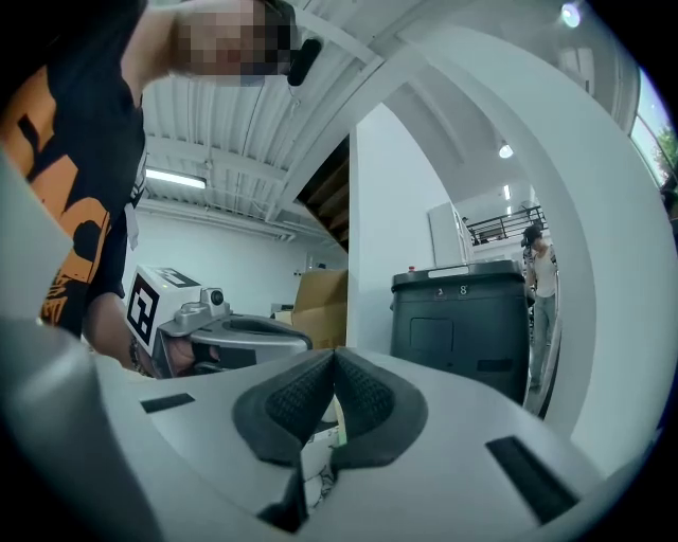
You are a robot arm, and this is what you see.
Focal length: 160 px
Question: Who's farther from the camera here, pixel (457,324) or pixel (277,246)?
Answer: pixel (277,246)

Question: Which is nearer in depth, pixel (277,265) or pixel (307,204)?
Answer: pixel (307,204)

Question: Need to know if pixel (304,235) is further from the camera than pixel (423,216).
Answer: yes

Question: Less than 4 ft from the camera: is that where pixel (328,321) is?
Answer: yes

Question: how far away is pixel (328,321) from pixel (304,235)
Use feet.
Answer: approx. 11.7 ft

